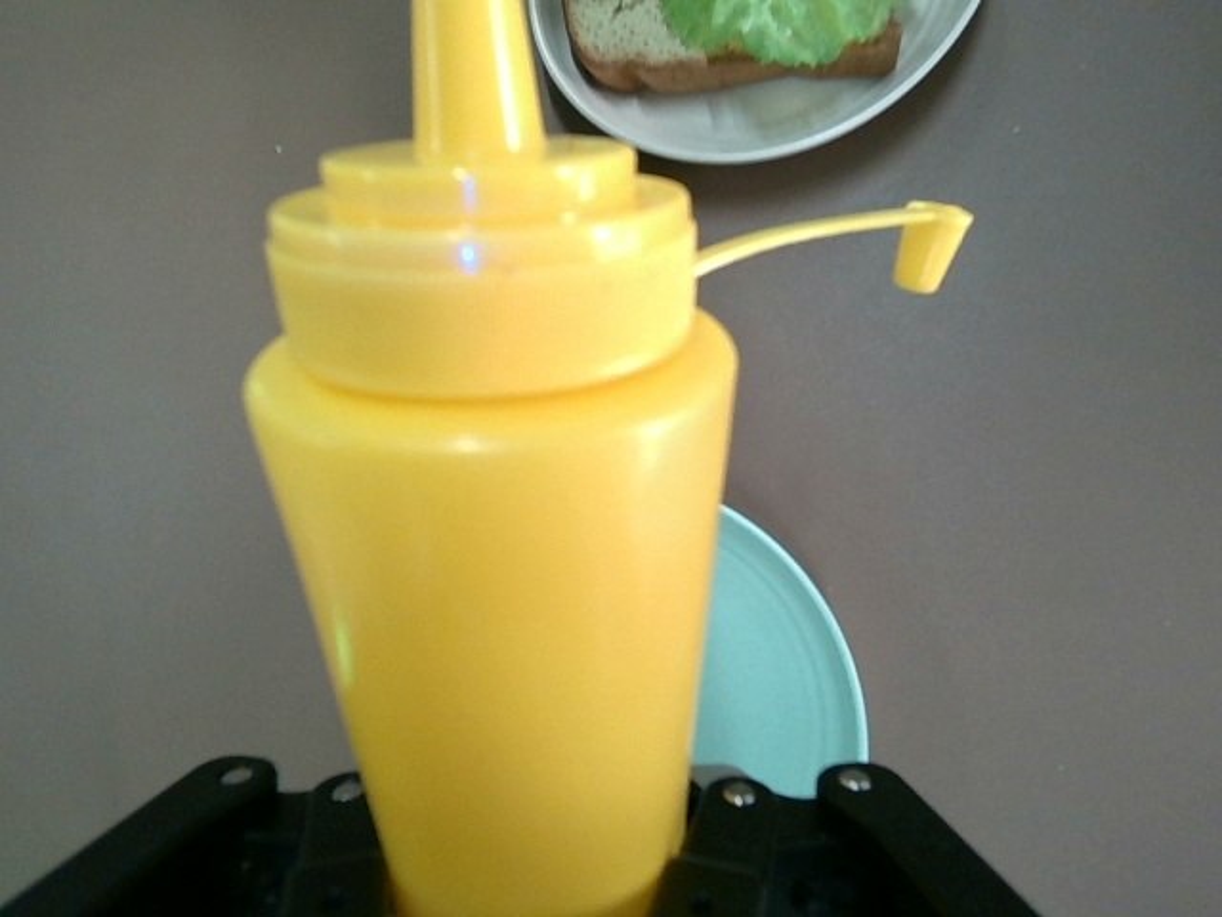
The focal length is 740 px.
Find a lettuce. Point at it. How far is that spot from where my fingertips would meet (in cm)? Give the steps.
Where the fingertips would meet: at (567, 731), depth ≈ 16.4 cm
Lettuce: at (791, 33), depth ≈ 29.5 cm
Forward = object depth - fingertip depth = 29.5 - 16.4 = 13.1 cm
Right of the fingertips ≈ 8.1 cm
Down from the fingertips ≈ -23.2 cm
Total distance = √(forward² + right² + down²) = √(13.1² + 8.1² + (-23.2)²) = 27.8 cm
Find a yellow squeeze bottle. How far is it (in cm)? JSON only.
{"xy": [489, 402], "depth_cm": 5.9}
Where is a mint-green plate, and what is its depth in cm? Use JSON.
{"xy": [783, 707], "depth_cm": 28.7}
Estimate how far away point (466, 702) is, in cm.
6.9
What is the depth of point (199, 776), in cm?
10.3
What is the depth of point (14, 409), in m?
0.429
